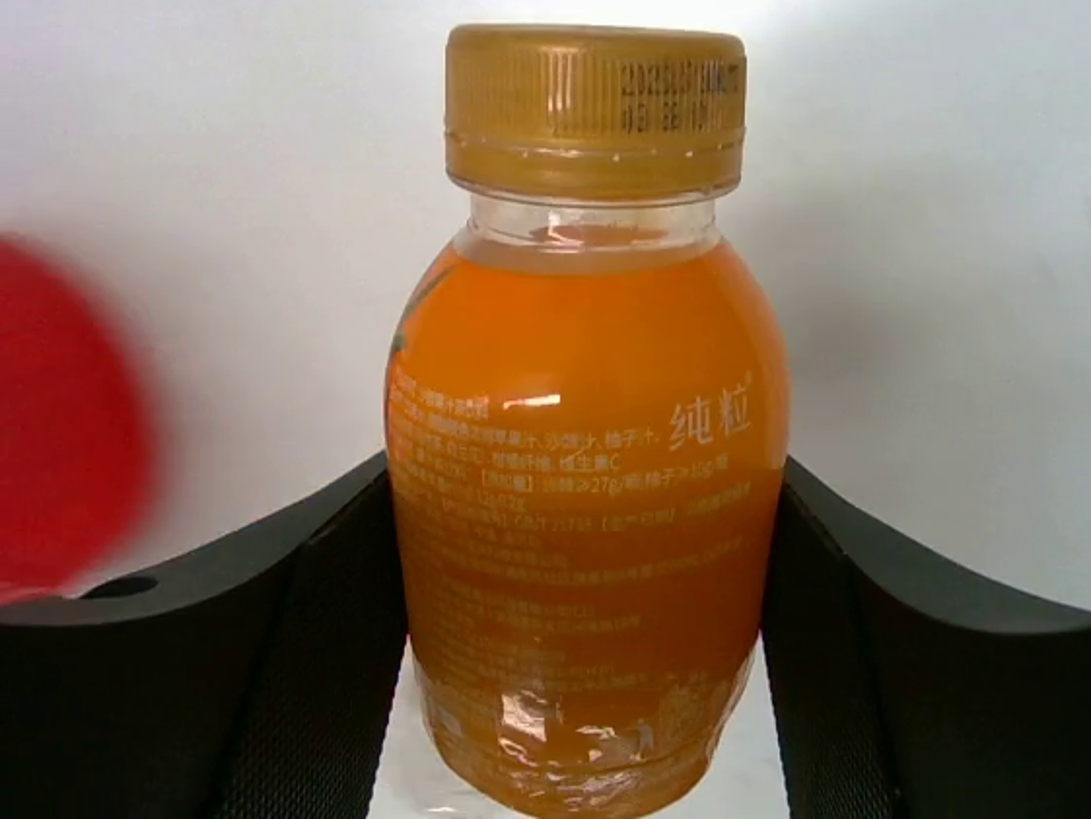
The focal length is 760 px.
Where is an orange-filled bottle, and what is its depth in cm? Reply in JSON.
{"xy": [586, 390], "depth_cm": 8.5}
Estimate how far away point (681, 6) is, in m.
0.274
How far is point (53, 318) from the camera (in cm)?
33.1
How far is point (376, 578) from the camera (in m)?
0.108
